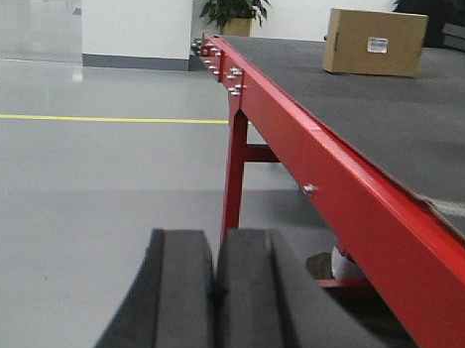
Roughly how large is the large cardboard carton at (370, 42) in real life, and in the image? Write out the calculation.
Physical size: about 19.5 cm
Endpoints: (328, 40), (422, 46)
Size in the image = sqrt((422 - 328)^2 + (46 - 40)^2) = 94 px
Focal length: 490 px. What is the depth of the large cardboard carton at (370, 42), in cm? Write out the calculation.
Distance = focal length * physical size / size in the image = 490 * 19.5 / 94 = 101.6 cm
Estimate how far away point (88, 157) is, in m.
2.454
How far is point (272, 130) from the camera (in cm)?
94.1
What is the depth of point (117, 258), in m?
1.671
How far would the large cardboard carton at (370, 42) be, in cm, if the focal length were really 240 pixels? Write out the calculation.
Distance = focal length * physical size / size in the image = 240 * 19.5 / 94 = 49.8 cm
